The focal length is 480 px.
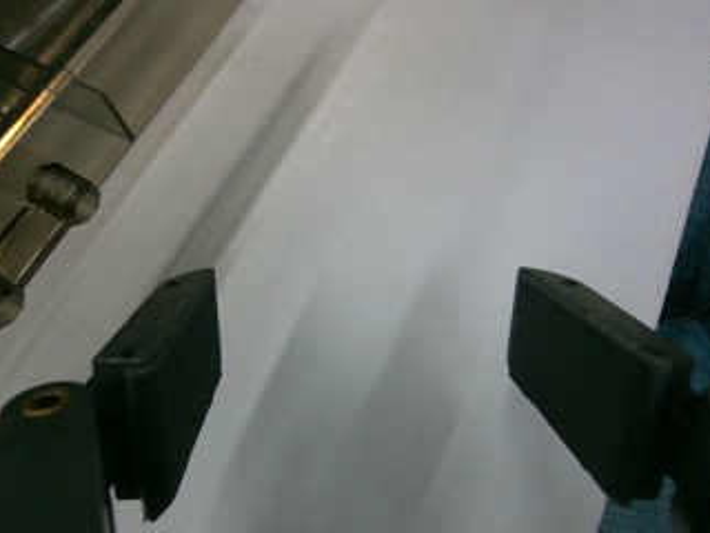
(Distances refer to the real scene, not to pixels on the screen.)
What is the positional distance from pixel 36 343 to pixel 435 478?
11.7cm

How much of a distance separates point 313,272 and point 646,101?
12.2 centimetres

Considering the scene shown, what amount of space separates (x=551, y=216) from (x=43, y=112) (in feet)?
0.434

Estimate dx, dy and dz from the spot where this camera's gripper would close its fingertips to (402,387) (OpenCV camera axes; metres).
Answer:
(0.010, 0.024, 0.014)

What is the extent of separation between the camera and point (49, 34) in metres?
0.159

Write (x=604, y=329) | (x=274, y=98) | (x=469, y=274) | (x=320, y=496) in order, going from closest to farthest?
(x=604, y=329) < (x=320, y=496) < (x=469, y=274) < (x=274, y=98)

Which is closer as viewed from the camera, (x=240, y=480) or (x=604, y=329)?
(x=604, y=329)

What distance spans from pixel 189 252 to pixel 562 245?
0.110 m

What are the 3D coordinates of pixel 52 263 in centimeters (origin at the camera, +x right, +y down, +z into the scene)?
(-9.4, -0.1, 14.4)

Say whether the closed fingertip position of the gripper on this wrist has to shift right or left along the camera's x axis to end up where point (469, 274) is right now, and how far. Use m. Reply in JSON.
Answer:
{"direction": "right", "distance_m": 0.030}

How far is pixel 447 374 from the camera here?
129mm

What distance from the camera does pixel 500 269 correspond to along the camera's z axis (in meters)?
0.140

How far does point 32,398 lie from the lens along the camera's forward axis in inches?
2.41

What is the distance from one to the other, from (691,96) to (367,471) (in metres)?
0.155

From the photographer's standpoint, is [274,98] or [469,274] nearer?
[469,274]

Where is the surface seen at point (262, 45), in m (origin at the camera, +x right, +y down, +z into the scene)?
(-0.034, -0.081, 0.175)

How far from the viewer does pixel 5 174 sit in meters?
0.089

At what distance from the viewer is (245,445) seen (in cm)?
12.3

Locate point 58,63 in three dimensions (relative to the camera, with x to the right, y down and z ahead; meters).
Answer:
(-0.058, -0.040, 0.090)

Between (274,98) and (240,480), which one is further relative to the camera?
(274,98)

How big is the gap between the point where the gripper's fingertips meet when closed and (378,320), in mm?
23

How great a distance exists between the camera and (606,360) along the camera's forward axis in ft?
0.242

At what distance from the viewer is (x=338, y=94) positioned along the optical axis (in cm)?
16.5

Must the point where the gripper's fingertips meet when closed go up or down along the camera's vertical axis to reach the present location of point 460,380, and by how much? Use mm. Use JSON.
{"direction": "down", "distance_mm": 22}

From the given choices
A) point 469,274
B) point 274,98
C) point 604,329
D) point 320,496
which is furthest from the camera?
point 274,98

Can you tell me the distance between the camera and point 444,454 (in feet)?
0.399

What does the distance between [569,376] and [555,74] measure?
12.2 cm
